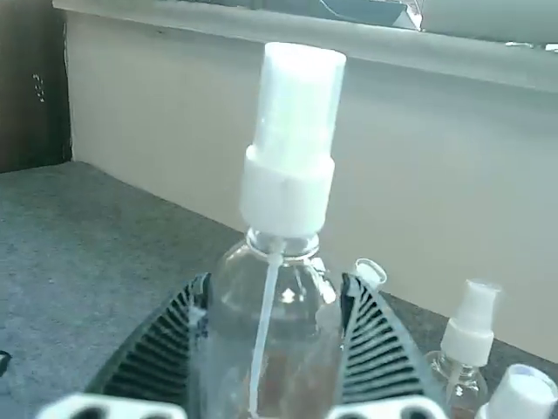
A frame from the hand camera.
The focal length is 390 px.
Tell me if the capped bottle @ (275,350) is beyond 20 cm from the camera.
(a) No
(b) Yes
(a)
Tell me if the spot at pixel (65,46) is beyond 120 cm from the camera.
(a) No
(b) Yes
(a)
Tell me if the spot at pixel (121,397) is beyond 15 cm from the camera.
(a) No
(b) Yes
(a)
